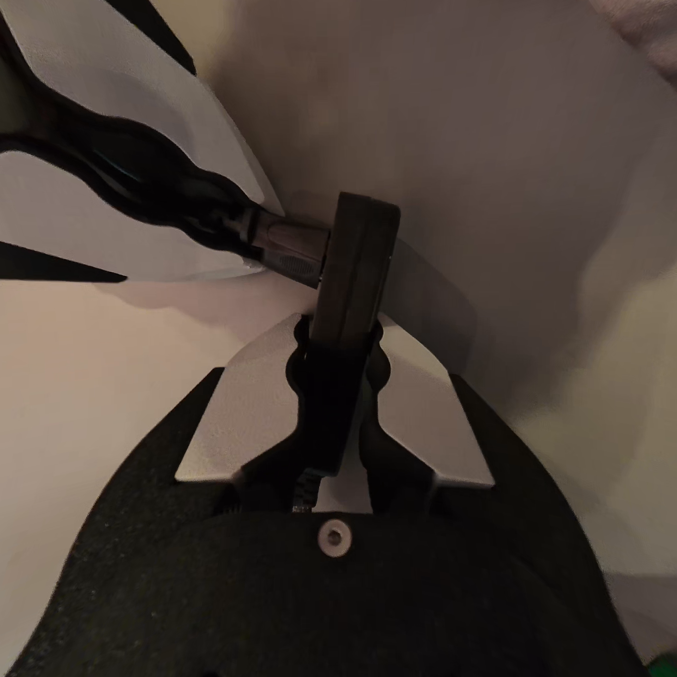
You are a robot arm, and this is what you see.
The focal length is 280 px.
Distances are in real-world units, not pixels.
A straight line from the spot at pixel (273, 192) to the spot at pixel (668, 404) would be 23 centimeters long.
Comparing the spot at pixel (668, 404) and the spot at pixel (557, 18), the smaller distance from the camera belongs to the spot at pixel (557, 18).
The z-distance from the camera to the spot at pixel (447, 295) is 15 centimeters.
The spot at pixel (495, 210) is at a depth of 14 centimeters.
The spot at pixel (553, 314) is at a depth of 15 centimeters.
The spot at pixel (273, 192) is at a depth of 12 centimeters.
